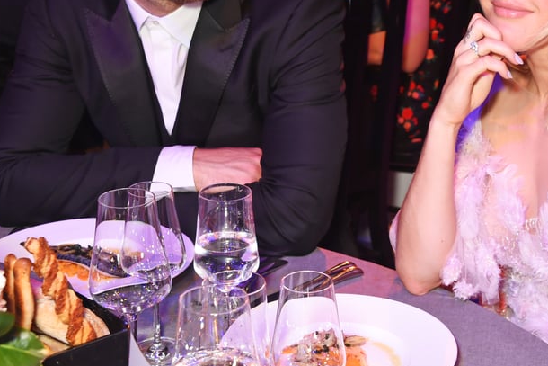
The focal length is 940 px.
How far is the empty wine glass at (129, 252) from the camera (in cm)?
123.0
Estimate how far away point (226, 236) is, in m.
1.322
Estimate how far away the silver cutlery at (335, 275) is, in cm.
150.6
